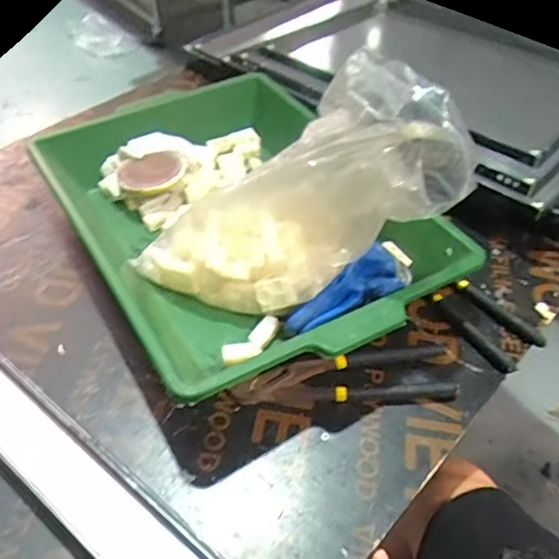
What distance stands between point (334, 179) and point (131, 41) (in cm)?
228.5

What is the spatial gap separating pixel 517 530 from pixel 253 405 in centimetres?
29.9

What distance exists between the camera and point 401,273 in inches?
24.93

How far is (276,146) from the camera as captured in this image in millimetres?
897

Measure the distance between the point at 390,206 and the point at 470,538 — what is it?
1.178 feet

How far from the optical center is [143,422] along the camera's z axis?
0.55m

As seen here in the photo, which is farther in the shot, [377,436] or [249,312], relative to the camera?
[249,312]

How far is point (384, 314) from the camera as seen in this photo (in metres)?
0.54

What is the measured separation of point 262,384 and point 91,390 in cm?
17.9

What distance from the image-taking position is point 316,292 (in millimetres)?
582

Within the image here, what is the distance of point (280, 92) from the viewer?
0.83m

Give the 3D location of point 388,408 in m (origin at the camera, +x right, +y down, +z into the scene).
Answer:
(0.111, 0.132, 0.564)

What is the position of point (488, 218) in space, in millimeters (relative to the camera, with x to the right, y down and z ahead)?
(287, -84, 756)

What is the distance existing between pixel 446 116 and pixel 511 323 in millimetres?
279

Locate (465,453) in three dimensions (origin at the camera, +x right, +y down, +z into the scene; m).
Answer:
(0.436, 0.408, 1.288)

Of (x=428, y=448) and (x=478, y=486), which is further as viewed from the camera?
(x=478, y=486)

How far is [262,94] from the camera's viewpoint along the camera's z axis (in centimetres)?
85.8

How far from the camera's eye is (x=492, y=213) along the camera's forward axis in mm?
741

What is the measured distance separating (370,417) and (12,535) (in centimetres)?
34.5

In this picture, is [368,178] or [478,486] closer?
[368,178]

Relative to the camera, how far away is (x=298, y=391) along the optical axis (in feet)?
1.87
